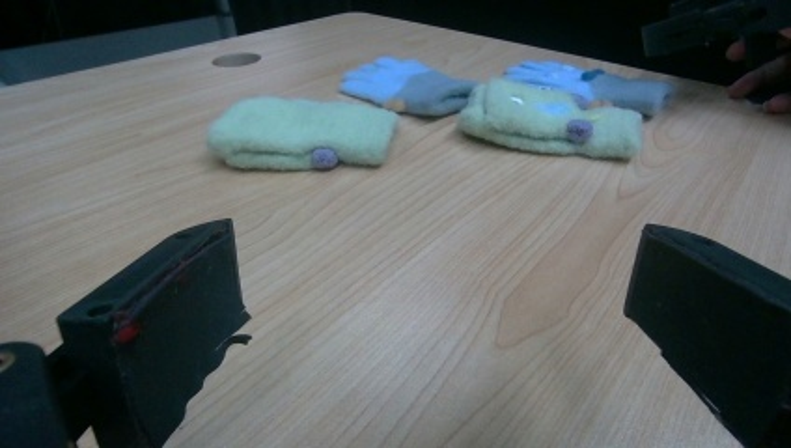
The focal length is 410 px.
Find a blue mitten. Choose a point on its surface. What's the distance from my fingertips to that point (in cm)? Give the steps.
Where the fingertips would meet: at (430, 251), depth ≈ 11.4 cm
Blue mitten: at (640, 96), depth ≈ 30.6 cm
Forward = object depth − fingertip depth = 30.6 − 11.4 = 19.2 cm
Right of the fingertips ≈ 17.7 cm
Down from the fingertips ≈ -10.5 cm
Total distance = √(forward² + right² + down²) = √(19.2² + 17.7² + (-10.5)²) = 28.1 cm
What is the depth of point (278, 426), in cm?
12.6
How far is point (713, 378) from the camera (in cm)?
7.2
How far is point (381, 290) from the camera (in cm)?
17.1
